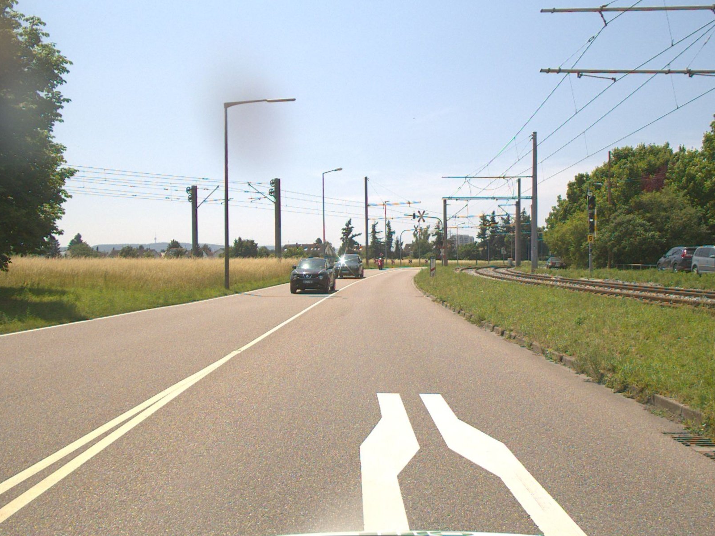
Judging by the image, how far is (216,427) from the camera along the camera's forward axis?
6839mm

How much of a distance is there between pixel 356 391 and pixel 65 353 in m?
6.19

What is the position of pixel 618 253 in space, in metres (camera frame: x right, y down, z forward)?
(23.66, -1.25, 64.90)

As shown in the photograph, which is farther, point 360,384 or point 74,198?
point 74,198

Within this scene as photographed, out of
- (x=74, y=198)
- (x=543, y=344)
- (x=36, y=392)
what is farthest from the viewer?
(x=74, y=198)

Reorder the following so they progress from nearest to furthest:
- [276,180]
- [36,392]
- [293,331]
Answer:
1. [36,392]
2. [293,331]
3. [276,180]

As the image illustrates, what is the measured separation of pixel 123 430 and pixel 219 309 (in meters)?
16.8

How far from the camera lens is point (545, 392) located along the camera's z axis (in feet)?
29.5

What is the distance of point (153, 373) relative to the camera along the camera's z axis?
10.1m

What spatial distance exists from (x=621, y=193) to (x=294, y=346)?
5670 cm

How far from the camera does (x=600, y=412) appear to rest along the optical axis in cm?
780

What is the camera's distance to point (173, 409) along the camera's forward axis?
7.65 meters

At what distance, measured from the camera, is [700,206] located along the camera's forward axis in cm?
5905

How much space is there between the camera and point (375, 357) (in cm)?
1201

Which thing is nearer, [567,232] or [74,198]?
[74,198]

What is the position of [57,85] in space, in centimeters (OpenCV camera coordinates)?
(-890, -517, 2165)

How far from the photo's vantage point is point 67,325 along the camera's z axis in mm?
17256

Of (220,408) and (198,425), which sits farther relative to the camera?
(220,408)

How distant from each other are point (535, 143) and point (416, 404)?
2136 inches

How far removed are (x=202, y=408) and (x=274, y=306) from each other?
55.4ft

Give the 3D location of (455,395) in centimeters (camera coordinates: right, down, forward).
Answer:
(117, 146, 863)

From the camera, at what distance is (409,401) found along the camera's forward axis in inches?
320

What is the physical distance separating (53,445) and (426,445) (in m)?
3.19
